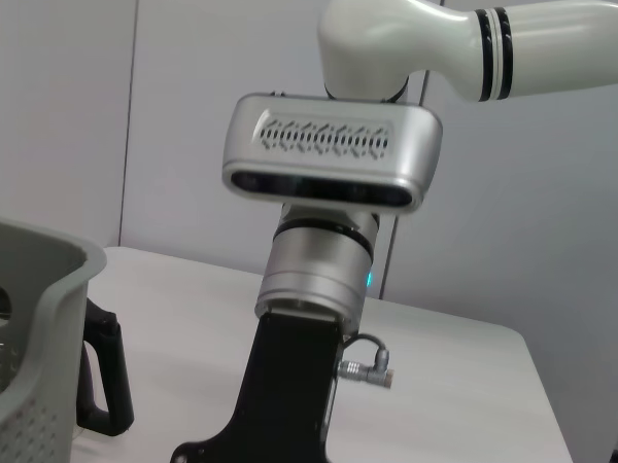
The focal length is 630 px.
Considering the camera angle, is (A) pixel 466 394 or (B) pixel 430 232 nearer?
(A) pixel 466 394

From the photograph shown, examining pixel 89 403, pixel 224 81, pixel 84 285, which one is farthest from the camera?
pixel 224 81

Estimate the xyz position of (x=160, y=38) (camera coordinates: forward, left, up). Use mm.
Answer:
(838, 197, 257)

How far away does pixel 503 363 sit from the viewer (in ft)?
2.382

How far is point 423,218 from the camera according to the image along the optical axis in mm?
849

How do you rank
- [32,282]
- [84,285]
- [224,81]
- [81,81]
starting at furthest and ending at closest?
[224,81]
[81,81]
[32,282]
[84,285]

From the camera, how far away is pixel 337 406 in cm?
58.2

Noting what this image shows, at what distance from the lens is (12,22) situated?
1.986ft

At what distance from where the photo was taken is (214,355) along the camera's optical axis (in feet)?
2.083

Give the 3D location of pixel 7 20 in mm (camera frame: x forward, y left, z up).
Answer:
(598, 285, 201)

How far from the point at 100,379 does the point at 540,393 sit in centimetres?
44.6

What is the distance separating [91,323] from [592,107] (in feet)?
2.139

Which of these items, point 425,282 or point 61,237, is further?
point 425,282

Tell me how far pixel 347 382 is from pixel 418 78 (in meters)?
0.403

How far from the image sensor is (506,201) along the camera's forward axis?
82.8cm

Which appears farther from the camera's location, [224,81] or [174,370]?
[224,81]

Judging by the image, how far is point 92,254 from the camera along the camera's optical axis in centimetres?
32.3

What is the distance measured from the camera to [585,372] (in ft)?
2.860

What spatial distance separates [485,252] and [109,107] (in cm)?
53.1

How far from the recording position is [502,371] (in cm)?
70.8

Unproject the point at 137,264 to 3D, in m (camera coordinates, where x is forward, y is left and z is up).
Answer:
(0.835, 0.228, -0.045)

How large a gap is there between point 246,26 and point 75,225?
33.6 centimetres

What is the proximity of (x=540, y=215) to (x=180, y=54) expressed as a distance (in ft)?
1.705
